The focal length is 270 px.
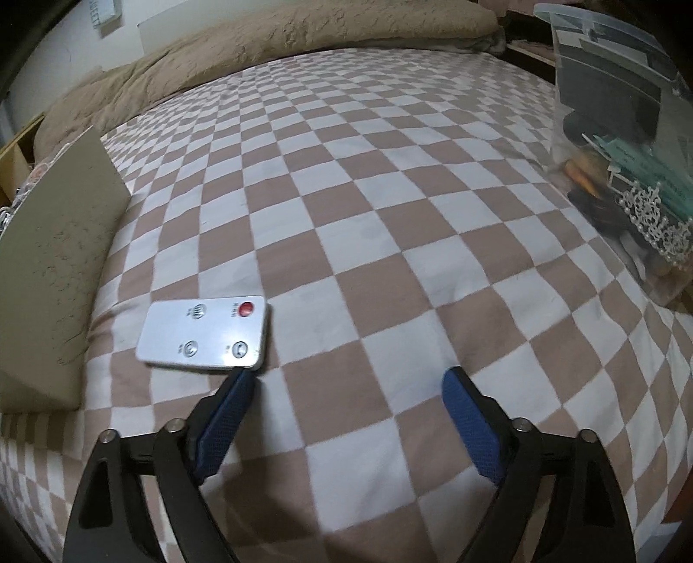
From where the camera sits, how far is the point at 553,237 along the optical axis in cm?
14.6

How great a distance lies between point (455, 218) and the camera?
15.5 cm

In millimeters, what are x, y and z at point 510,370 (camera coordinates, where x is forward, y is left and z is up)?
(101, -72, -33)

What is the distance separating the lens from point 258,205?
174 mm

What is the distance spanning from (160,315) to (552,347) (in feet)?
0.688

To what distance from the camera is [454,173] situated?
0.596 feet

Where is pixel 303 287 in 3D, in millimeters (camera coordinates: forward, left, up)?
(134, 23, 5)

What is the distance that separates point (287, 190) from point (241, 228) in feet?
0.147

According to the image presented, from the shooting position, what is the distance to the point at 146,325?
12.0 cm

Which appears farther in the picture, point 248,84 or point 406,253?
point 248,84

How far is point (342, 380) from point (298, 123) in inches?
10.99

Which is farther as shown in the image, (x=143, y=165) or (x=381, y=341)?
(x=143, y=165)

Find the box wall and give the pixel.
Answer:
[52,277]

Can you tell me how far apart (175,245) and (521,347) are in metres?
0.224

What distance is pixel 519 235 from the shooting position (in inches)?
5.76

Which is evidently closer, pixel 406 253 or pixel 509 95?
pixel 406 253

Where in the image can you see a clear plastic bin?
(623, 130)

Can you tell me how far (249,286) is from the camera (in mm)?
137

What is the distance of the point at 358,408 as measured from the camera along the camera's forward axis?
10.0 centimetres

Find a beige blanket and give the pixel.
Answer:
(281, 39)

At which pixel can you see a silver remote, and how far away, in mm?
(204, 334), 117 mm
